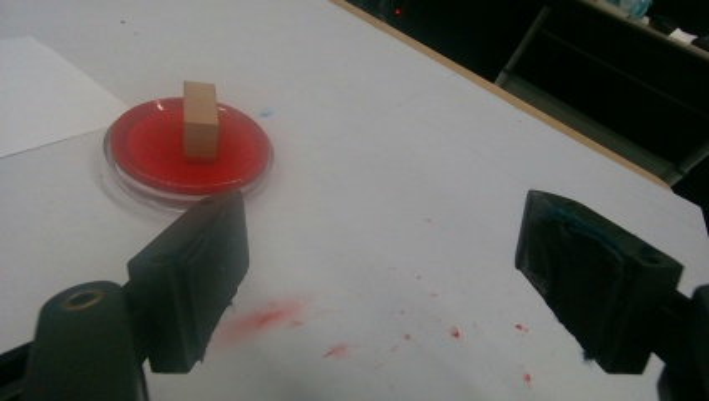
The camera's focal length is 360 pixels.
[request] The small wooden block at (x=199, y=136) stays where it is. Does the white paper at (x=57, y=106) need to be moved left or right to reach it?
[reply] right
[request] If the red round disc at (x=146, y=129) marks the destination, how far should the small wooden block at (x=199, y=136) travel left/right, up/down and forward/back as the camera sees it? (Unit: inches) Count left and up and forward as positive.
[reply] (1.3, 0.2, 0.6)
